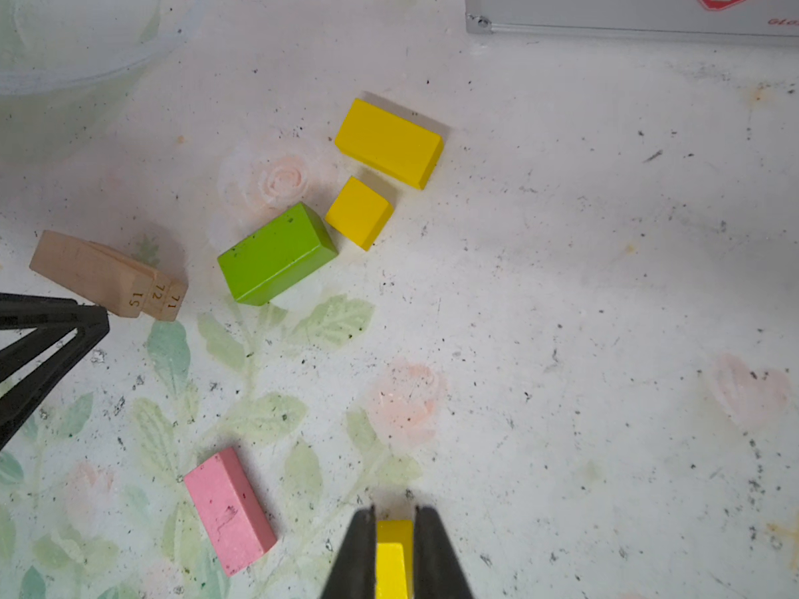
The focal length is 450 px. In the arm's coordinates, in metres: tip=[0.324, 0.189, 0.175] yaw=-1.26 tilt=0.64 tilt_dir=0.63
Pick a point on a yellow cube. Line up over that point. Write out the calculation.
Yellow cube: at (359, 215)
Going straight down, the gripper lands at: (457, 414)
Gap right in the picture ≈ -0.053 m
Gap up in the picture ≈ 0.109 m
Picture right, in the arm's axes = (cos(yaw), sin(yaw)) = (cos(-1.26), sin(-1.26)) = (0.306, -0.952)
Picture up, in the arm's axes = (-sin(yaw), cos(yaw)) = (0.952, 0.306)
Move = gap right × picture right + gap up × picture up = -0.053 × (0.306, -0.952) + 0.109 × (0.952, 0.306) = (0.088, 0.084) m
Goal = tip + move = (0.324, 0.189) + (0.088, 0.084) = (0.412, 0.273) m
Distance to move = √(0.088² + 0.084²) = 0.122 m
Already lined up (within 0.02 m)? 0.122 ≥ 0.02, so no
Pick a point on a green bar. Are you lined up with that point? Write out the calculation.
Green bar: at (288, 248)
Going straight down, the gripper lands at: (457, 414)
Gap right in the picture ≈ -0.091 m
Gap up in the picture ≈ 0.088 m
Picture right, in the arm's axes = (cos(yaw), sin(yaw)) = (cos(-1.26), sin(-1.26)) = (0.306, -0.952)
Picture up, in the arm's axes = (-sin(yaw), cos(yaw)) = (0.952, 0.306)
Move = gap right × picture right + gap up × picture up = -0.091 × (0.306, -0.952) + 0.088 × (0.952, 0.306) = (0.056, 0.114) m
Goal = tip + move = (0.324, 0.189) + (0.056, 0.114) = (0.380, 0.303) m
Distance to move = √(0.056² + 0.114²) = 0.127 m
Lined up (within 0.02 m)? 0.127 ≥ 0.02, so no
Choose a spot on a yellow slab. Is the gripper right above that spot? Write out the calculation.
Yellow slab: at (381, 140)
Going straight down, the gripper lands at: (457, 414)
Gap right in the picture ≈ -0.040 m
Gap up in the picture ≈ 0.150 m
Picture right, in the arm's axes = (cos(yaw), sin(yaw)) = (cos(-1.26), sin(-1.26)) = (0.306, -0.952)
Picture up, in the arm's axes = (-sin(yaw), cos(yaw)) = (0.952, 0.306)
Move = gap right × picture right + gap up × picture up = -0.040 × (0.306, -0.952) + 0.150 × (0.952, 0.306) = (0.131, 0.084) m
Goal = tip + move = (0.324, 0.189) + (0.131, 0.084) = (0.455, 0.273) m
Distance to move = √(0.131² + 0.084²) = 0.156 m
Lined up (within 0.02 m)? 0.156 ≥ 0.02, so no
